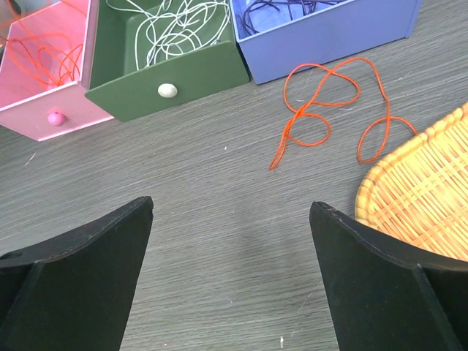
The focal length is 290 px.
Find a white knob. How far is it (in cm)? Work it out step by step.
Pixel: (168, 91)
Opposite edges: (158, 90), (177, 90)
Apparent size = 177 - 158 = 19 px
Real size ≈ 2.1 cm
Depth = focal length · real size / apparent size = 290 · 2.1 / 19 = 32.1 cm
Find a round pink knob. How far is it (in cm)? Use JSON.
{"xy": [55, 118], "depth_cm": 36.5}
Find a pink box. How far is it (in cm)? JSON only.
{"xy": [41, 111], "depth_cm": 36.1}
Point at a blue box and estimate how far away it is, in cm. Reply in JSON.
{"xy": [349, 27], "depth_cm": 26.7}
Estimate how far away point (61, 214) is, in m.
0.363
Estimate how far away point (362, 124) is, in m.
0.277
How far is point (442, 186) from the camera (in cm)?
22.8
